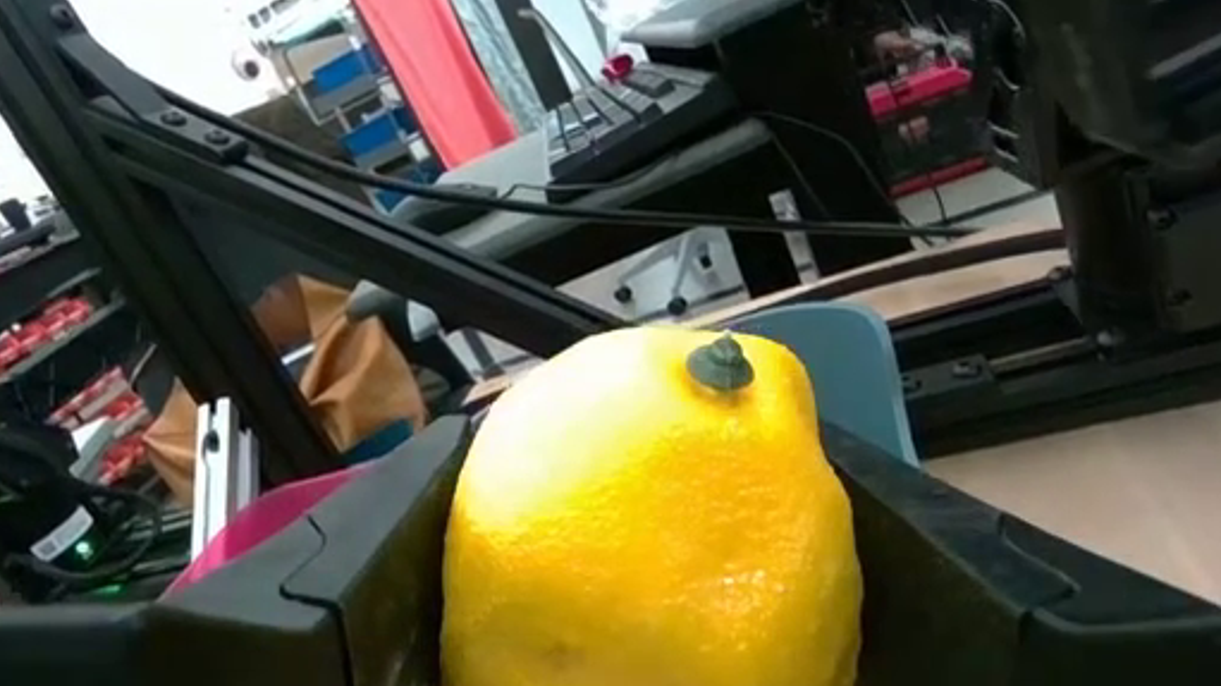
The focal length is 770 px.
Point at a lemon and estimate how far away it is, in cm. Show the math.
Position in the image: (651, 625)
Edge pixels: (448, 536), (851, 536)
Size in pixels = 851 − 448 = 403 px
Physical size ≈ 4.3 cm
Depth = focal length × physical size ÷ size in pixels = 770 × 4.3 ÷ 403 = 8.2 cm
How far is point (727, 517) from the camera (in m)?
0.08
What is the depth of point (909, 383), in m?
0.28
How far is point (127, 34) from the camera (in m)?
3.37
